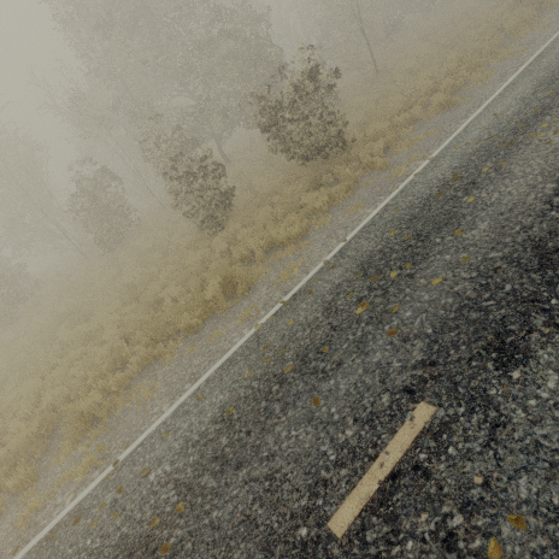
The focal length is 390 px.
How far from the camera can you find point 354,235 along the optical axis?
26.4ft

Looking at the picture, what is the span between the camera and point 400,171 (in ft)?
32.0

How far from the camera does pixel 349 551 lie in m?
3.49

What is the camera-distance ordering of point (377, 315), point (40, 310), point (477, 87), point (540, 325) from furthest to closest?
point (40, 310) > point (477, 87) > point (377, 315) > point (540, 325)

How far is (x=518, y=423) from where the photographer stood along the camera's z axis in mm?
3651

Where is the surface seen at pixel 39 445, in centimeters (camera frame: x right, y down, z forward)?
(-498, 339, 780)

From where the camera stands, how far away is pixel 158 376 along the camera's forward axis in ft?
26.1

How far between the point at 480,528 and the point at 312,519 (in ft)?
4.61

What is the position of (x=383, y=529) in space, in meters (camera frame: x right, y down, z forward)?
(0.84, 2.07, 3.50)

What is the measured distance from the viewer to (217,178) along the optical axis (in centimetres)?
1194

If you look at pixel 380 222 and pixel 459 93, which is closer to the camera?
pixel 380 222

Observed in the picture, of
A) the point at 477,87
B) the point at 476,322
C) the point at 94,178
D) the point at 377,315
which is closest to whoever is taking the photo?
the point at 476,322

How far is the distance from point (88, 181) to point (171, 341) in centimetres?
1677

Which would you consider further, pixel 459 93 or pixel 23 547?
pixel 459 93

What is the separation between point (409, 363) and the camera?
15.5ft

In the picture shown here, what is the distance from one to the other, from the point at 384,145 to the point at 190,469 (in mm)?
10385

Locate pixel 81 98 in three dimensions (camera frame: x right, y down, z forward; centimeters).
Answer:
(-1044, -955, 1865)

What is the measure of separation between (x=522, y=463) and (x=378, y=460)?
3.83 ft

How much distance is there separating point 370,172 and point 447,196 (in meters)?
3.90

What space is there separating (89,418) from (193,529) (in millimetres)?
4370

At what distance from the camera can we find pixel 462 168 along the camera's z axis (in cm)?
786

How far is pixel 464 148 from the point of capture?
8519mm
